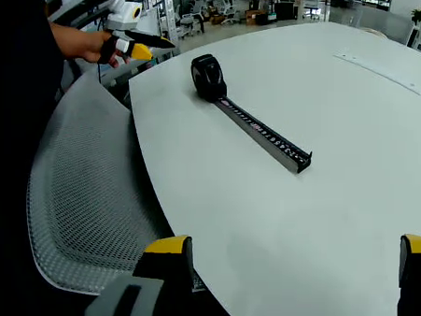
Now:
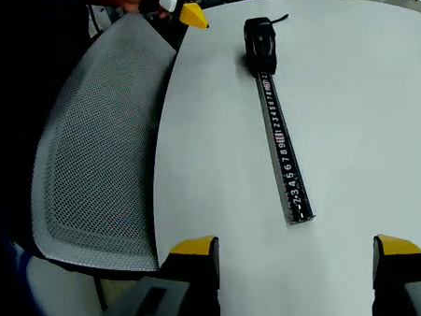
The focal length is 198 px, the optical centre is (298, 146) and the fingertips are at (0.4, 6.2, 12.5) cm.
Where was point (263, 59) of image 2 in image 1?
[217, 86]
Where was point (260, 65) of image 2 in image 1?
[216, 93]
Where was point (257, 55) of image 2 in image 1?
[211, 83]
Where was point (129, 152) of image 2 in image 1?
[121, 185]
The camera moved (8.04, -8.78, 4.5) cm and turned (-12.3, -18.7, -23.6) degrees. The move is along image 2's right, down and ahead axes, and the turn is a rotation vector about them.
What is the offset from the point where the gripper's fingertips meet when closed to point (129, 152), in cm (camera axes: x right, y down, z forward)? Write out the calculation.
Match in image 1: (121, 185)
Lens distortion: noticeable, but triangulation still works here
Corrected for the turn = (121, 185) rotated by (12.3, 18.7, 23.6) degrees = (218, 91)
Parallax in x = 218 - 129 = 89 px
Pixels from centre = 218 - 298 = -80 px
Depth = (focal length × move right - pixels from centre × move ahead) / parallax = (198 × 8.04 - (-80) × 4.5) / 89 = (1591.92 - (-360)) / 89 = 1951.92 / 89 = 21.9 cm
Right of the camera ≈ -25.7 cm
Down from the camera ≈ 1.0 cm
Offset = (right, down, depth) - fingertips = (-25.7, 1.0, 21.9) - (0.4, 6.2, 12.5) = (-26.1, -5.2, 9.4) cm
Is that point where the fingertips would close? no
